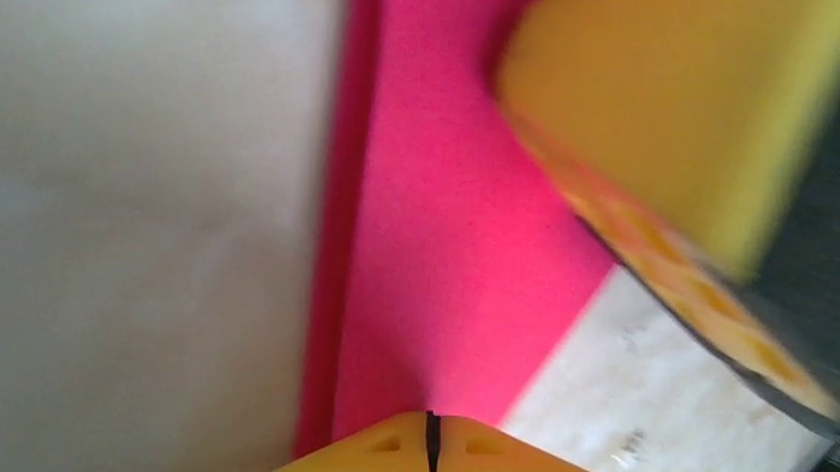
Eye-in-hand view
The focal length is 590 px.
What is the separation between the fingertips and the paper at (440, 214)?
A: 22 millimeters
B: 65 millimeters
C: 113 millimeters
D: 38 millimeters
D
